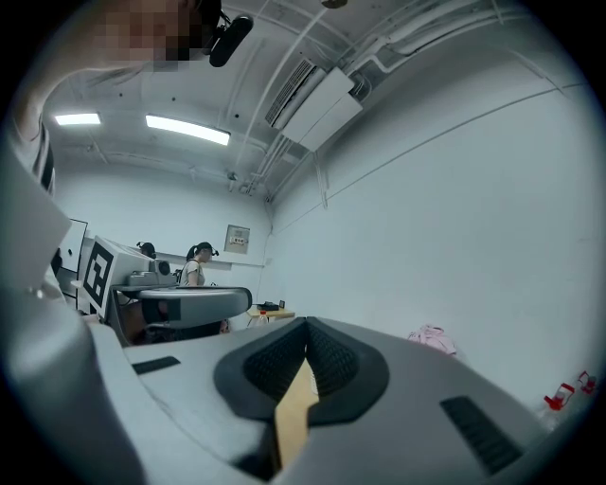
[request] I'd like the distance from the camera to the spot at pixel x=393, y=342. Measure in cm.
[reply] 6.4 centimetres.
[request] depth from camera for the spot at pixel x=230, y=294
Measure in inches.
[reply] 4.8 inches.
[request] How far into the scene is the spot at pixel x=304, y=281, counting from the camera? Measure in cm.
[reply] 186.1 centimetres.
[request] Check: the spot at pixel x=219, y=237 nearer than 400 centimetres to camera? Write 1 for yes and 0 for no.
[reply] 1
